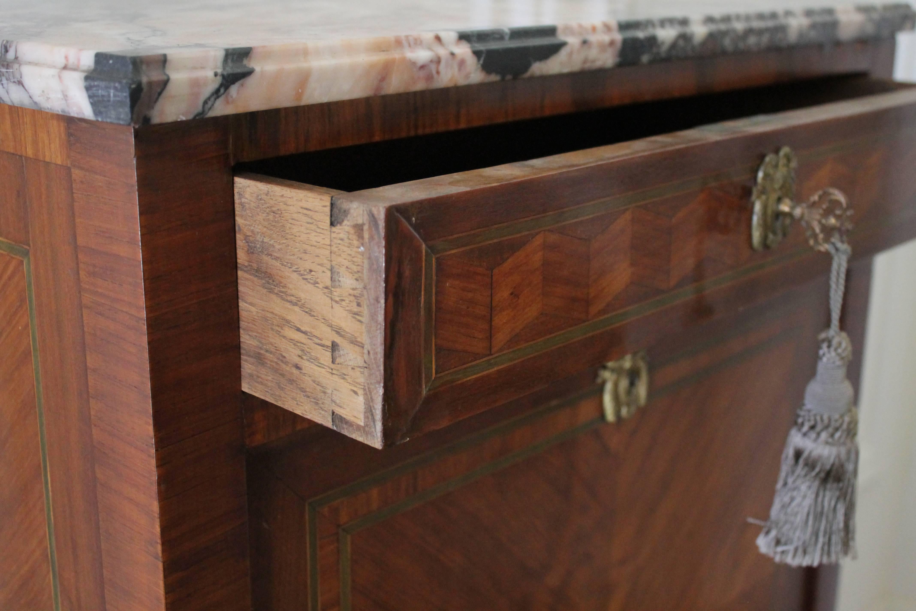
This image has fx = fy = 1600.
Hey, how wide's the grey silk tassel seen at (820, 452) (cm)? ~3.7 cm.
Any idea how wide the tassel cord is (cm)? ~0.8 cm.
What is the real-world size of the grey silk tassel seen at (820, 452) at its longest (cm)? ~16.8 cm.
the depth at the tassel cord (cm)? ~79.8 cm.
